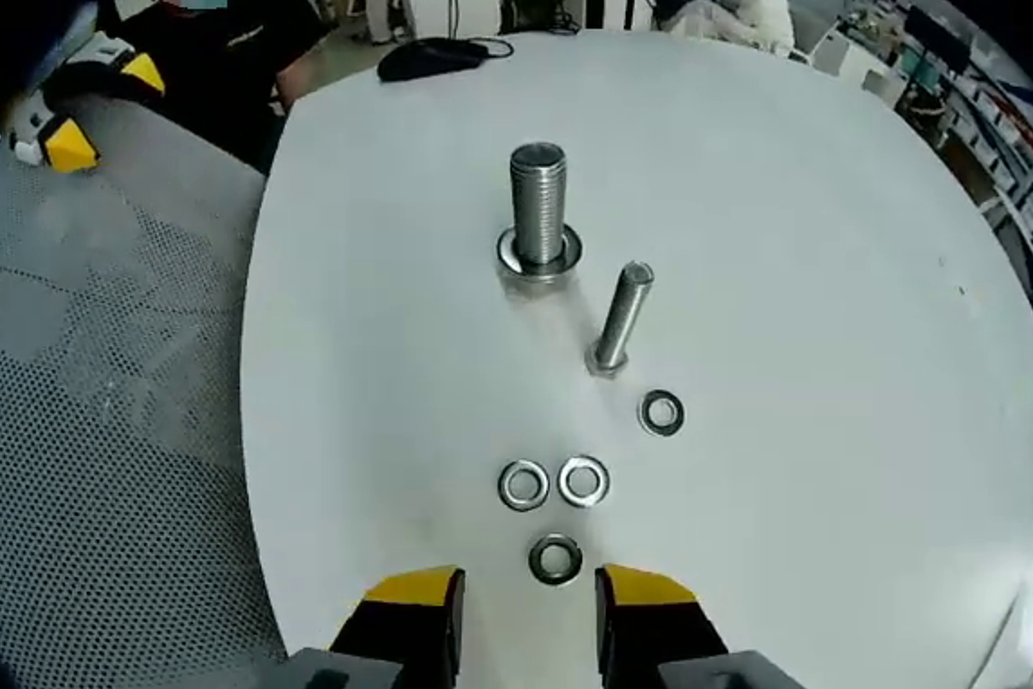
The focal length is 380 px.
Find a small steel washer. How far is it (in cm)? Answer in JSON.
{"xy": [520, 504], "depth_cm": 14.1}
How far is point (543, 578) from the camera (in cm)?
13.0
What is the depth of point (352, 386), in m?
0.162
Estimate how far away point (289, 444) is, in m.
0.155
